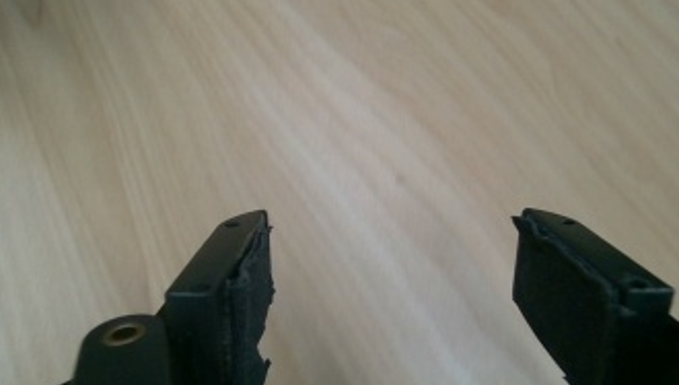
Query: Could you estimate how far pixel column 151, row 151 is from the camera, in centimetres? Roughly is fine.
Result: 18 cm or so.
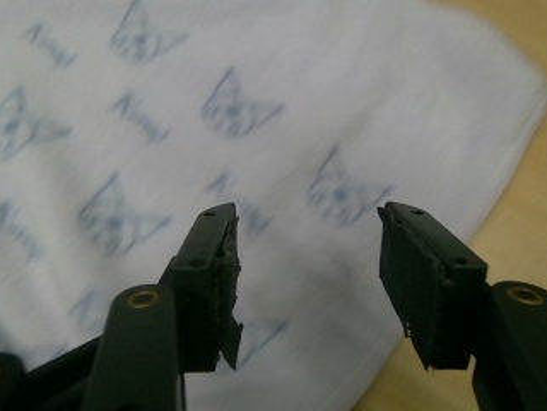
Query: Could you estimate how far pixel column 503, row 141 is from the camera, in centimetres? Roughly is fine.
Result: 17 cm or so.
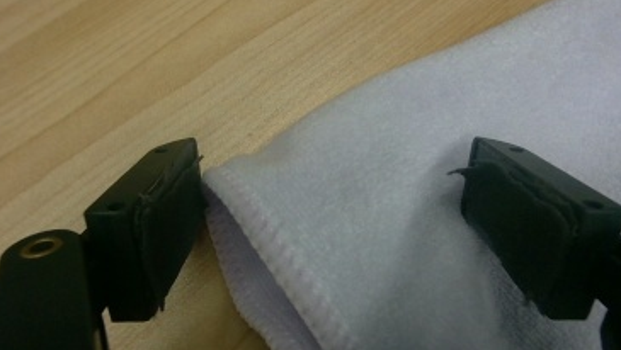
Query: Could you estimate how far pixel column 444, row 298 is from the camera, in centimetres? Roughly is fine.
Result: 9 cm or so.
